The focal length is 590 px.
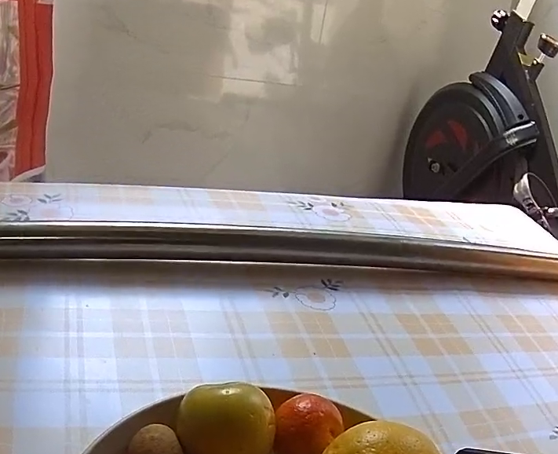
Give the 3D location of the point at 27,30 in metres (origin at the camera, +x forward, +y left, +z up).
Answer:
(1.081, 0.484, 0.424)

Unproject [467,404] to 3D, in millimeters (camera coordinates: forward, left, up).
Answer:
(369, -131, -111)

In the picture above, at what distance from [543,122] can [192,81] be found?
875mm

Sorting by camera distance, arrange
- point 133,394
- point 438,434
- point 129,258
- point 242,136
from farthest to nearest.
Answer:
point 242,136, point 129,258, point 438,434, point 133,394

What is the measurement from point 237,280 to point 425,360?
0.496 feet

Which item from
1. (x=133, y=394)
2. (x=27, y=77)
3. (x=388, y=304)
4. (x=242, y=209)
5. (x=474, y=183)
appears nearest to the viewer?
(x=133, y=394)

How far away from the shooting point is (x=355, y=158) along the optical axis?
1770 millimetres

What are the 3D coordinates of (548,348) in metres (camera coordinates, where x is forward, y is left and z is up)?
(0.458, -0.234, -0.090)

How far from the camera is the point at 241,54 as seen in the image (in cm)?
152.3

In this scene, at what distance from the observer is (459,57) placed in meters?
1.687

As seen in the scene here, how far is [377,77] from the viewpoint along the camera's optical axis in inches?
65.69

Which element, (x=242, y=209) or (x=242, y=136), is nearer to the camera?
(x=242, y=209)

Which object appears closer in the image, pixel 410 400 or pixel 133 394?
pixel 133 394

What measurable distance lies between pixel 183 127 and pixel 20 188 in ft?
3.526

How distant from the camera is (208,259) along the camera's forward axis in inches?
17.40

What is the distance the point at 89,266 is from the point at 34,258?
40mm

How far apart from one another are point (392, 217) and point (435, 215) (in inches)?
2.77

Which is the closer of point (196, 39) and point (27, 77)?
point (27, 77)

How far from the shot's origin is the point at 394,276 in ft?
1.642

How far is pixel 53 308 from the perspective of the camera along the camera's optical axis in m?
0.358

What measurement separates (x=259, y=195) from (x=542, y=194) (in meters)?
0.665

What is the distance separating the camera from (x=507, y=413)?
370 millimetres

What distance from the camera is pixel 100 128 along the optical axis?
1477 millimetres
